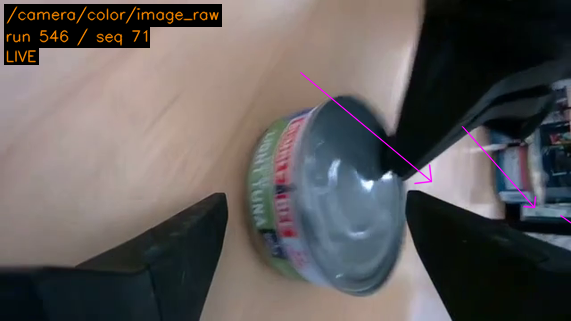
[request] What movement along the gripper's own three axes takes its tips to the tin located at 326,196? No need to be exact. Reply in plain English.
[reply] To get to the tin located at 326,196: 1 cm to the right, 0 cm up and 1 cm forward.
